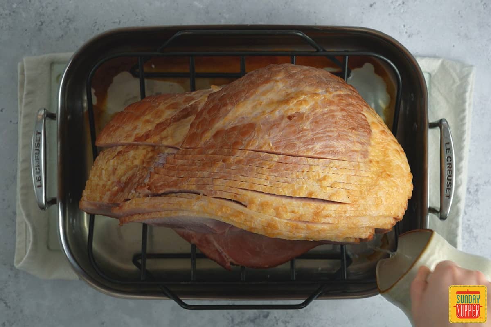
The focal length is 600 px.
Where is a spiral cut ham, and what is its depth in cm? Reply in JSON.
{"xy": [254, 167], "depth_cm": 54.2}
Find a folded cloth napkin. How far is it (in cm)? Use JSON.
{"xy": [45, 91], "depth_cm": 69.0}
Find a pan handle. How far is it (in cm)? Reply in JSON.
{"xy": [41, 159], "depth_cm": 61.1}
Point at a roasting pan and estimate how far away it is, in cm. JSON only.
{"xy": [197, 69], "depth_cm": 68.6}
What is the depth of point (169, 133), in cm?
57.9
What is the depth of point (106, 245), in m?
0.690
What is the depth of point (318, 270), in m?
0.689
